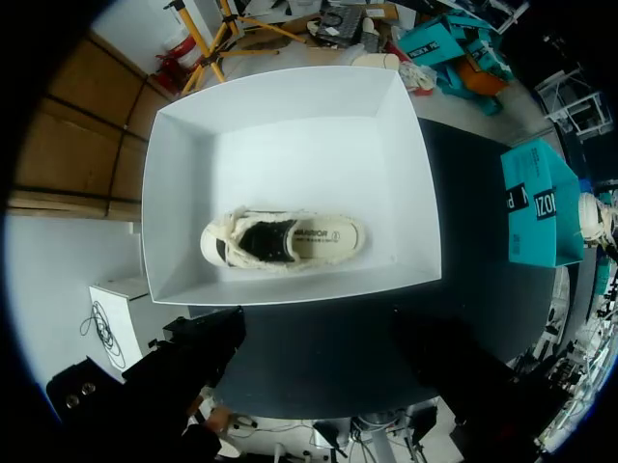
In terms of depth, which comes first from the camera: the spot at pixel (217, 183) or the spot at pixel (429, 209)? The spot at pixel (429, 209)
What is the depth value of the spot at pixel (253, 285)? 11.6 in
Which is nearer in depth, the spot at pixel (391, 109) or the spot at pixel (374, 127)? The spot at pixel (391, 109)
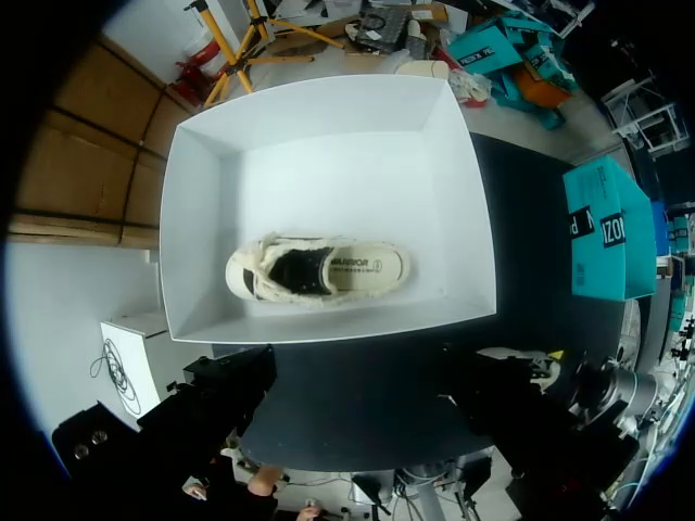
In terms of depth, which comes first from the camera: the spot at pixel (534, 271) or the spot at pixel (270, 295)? The spot at pixel (270, 295)
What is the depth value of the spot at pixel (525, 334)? 13.9 in
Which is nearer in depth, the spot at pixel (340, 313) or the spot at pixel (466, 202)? The spot at pixel (466, 202)
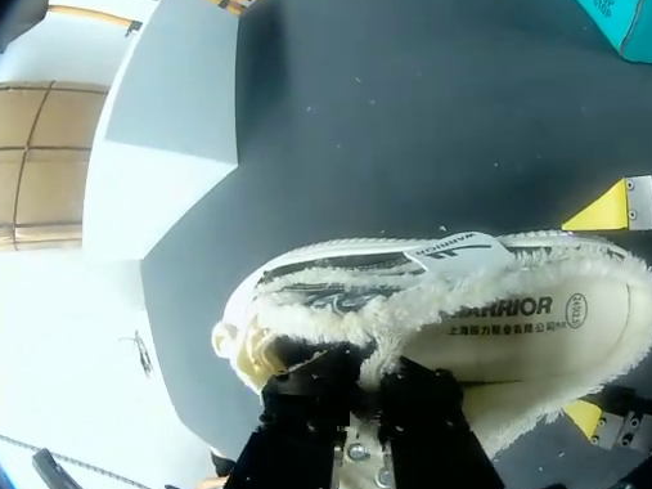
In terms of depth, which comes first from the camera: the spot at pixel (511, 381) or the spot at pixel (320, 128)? The spot at pixel (511, 381)
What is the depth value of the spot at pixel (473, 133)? 5.2 in
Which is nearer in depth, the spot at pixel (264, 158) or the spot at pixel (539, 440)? The spot at pixel (539, 440)
